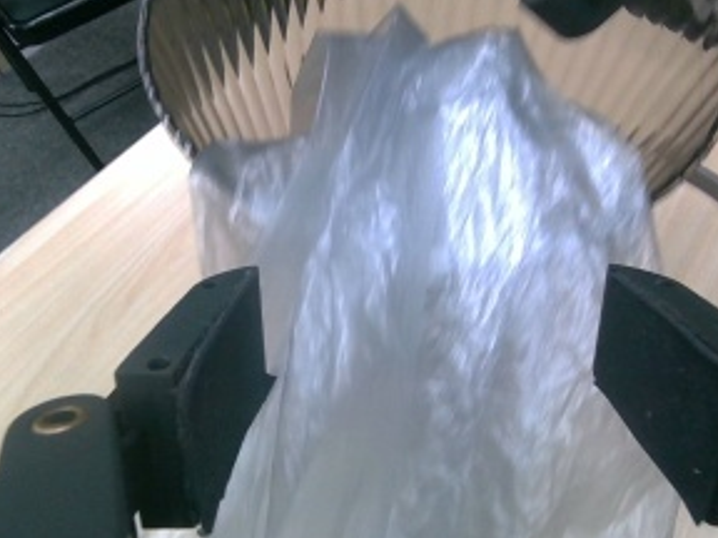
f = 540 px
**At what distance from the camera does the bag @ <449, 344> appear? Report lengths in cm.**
around 11.9 centimeters

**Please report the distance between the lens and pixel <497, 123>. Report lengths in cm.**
around 14.5 centimeters

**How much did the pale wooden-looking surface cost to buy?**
The photo can't tell us that.

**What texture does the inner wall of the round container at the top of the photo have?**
It has a ridged, pleated-looking texture.

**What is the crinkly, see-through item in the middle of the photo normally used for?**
It is normally used for holding or carrying things.

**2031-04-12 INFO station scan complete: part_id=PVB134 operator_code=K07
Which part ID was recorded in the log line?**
PVB134

